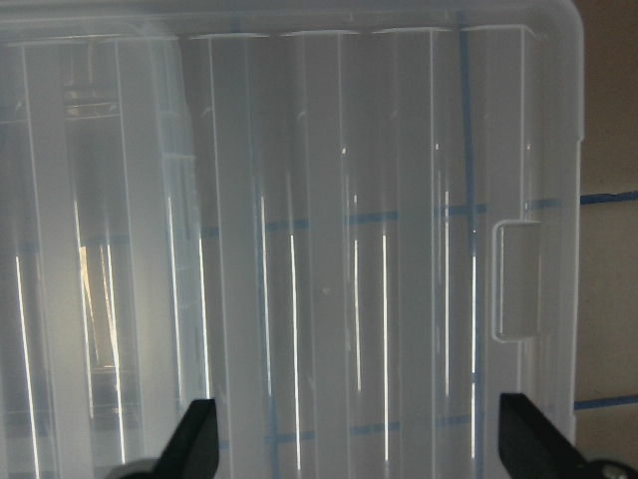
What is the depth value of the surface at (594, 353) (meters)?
Looks like 0.539 m.

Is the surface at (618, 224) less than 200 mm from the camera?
no

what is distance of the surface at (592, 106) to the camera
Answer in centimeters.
50.8 cm from the camera.

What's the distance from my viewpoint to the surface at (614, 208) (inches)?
Around 20.5 in.

